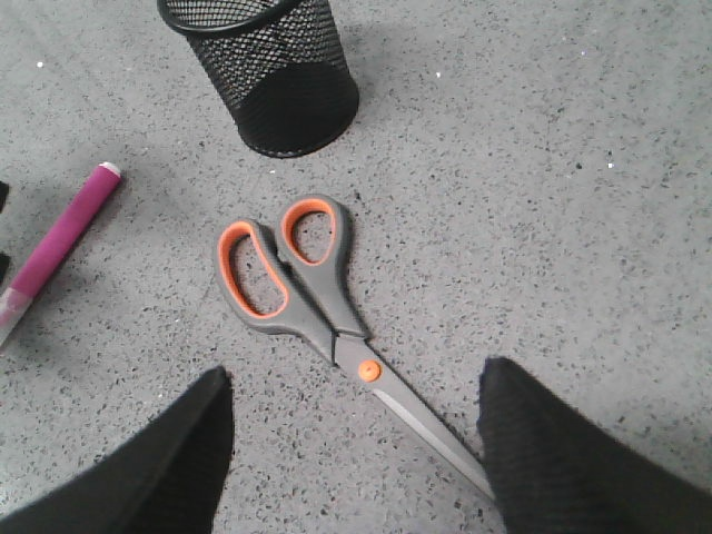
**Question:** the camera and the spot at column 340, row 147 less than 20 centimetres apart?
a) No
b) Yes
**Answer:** a

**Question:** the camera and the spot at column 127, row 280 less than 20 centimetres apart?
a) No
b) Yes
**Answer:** a

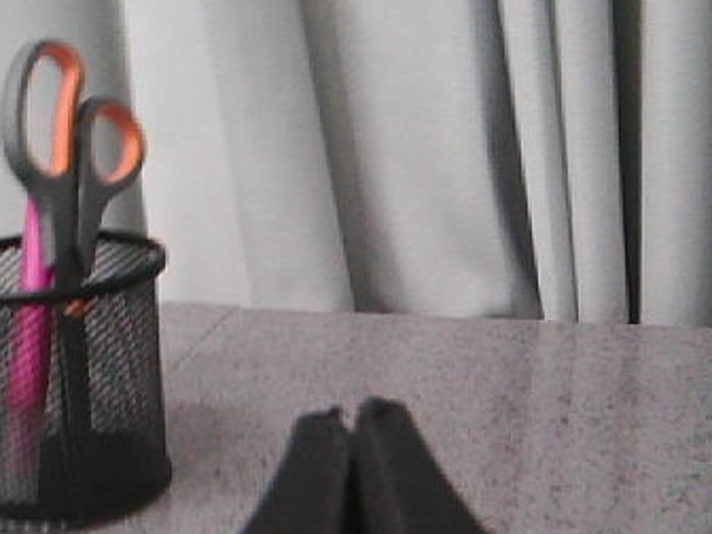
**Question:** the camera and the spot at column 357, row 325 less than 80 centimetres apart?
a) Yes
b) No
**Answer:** a

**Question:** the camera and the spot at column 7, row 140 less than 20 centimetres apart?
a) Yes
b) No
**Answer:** b

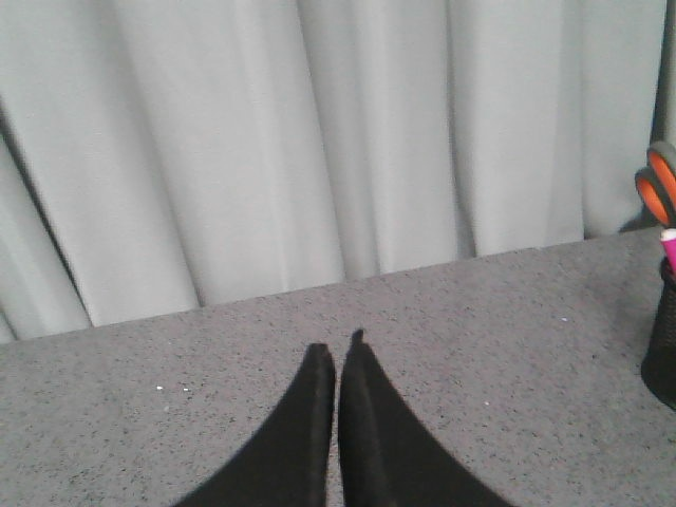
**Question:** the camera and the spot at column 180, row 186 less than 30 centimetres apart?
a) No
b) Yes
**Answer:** a

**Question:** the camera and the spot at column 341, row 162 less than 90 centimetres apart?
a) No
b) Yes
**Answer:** b

